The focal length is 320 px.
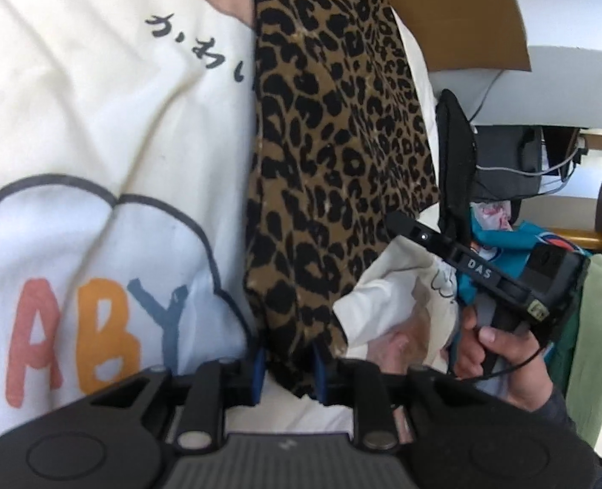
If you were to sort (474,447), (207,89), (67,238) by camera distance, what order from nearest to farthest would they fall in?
(474,447) < (67,238) < (207,89)

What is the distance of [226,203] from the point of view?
147 millimetres

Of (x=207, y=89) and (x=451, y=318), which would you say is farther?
(x=451, y=318)

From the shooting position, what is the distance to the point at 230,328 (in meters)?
0.143

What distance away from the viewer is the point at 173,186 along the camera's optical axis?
123mm

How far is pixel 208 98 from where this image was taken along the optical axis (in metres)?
0.134

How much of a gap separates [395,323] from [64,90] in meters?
0.301

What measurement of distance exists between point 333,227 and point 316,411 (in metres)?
0.124

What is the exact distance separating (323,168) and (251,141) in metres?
0.056

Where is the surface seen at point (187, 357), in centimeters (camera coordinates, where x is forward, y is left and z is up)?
(12.1, 4.8, -4.8)

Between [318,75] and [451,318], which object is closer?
[318,75]

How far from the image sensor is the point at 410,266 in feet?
1.092

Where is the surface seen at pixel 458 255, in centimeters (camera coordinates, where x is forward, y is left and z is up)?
(23.7, -13.1, -0.7)

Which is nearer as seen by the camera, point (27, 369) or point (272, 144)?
point (27, 369)

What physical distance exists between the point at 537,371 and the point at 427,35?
50.0 centimetres

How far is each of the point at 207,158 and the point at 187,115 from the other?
0.022 metres

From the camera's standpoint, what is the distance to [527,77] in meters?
0.397

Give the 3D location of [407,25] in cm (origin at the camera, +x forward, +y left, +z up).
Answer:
(39.8, -17.5, 36.0)

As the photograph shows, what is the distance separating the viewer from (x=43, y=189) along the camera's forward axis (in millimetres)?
76

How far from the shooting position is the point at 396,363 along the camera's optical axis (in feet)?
1.045

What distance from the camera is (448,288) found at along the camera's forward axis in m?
0.474

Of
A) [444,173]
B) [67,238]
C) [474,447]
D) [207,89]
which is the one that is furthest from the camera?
[444,173]

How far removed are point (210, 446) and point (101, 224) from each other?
8.3cm
